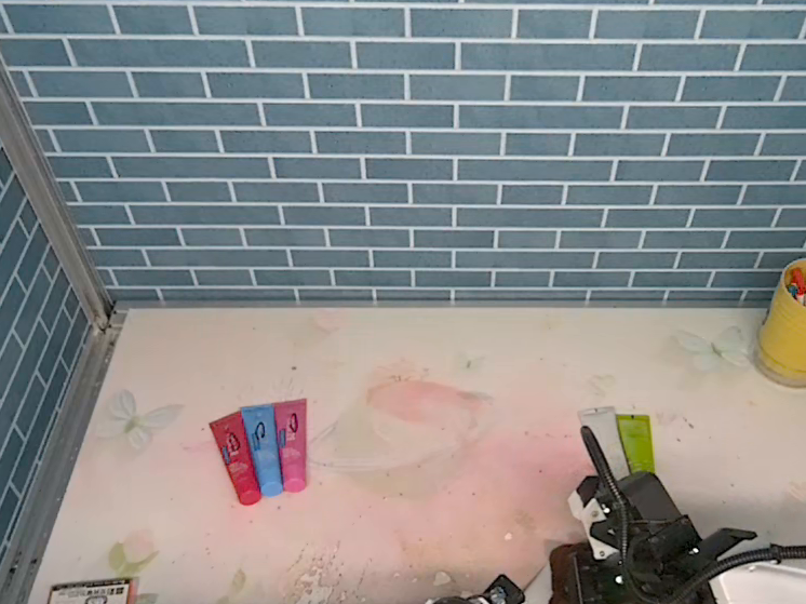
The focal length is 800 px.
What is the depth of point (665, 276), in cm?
123.7
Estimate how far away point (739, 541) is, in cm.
67.6
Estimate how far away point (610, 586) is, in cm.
81.0
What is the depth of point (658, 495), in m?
0.749
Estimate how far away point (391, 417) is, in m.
1.103
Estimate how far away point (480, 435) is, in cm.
108.7
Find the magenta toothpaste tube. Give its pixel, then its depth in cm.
(291, 417), 108.1 cm
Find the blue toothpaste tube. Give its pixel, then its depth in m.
(259, 419), 1.080 m
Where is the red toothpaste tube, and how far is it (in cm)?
(230, 435), 106.1 cm
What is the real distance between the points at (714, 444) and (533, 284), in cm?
37.1
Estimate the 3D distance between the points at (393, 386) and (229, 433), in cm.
23.6
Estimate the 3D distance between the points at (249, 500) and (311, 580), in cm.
13.6
